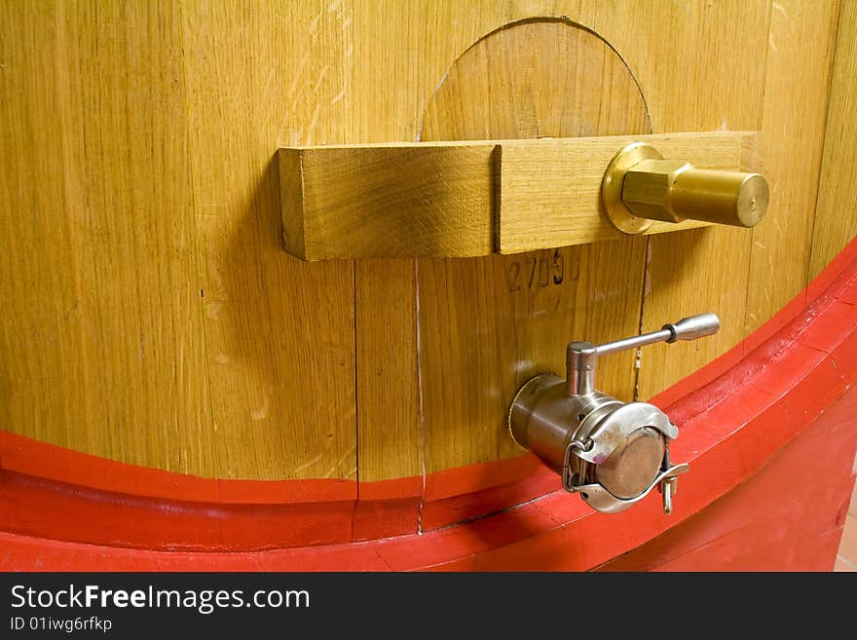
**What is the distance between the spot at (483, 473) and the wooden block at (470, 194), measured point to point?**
Approximately 12.7 in.

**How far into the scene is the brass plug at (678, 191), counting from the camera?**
Approximately 39.4 in.

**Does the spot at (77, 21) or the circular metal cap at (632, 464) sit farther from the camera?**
The circular metal cap at (632, 464).

